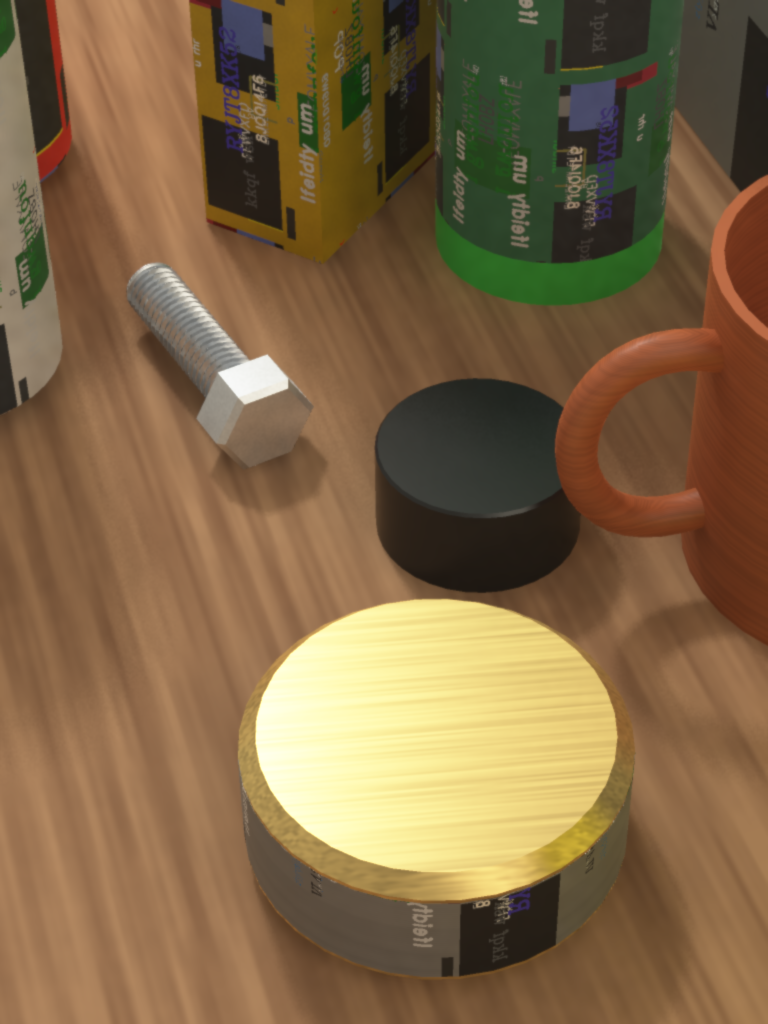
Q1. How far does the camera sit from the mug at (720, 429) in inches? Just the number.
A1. 20.5

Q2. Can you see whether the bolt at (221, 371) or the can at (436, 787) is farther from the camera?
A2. bolt

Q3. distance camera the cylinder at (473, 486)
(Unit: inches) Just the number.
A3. 21.5

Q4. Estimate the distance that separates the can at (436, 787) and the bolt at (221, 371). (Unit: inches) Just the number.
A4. 6.2

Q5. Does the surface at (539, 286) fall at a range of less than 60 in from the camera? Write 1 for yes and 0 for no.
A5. 1

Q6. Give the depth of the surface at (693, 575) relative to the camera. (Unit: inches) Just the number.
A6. 22.1

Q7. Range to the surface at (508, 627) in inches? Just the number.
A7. 19.7

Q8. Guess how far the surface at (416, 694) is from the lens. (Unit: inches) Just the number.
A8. 19.2

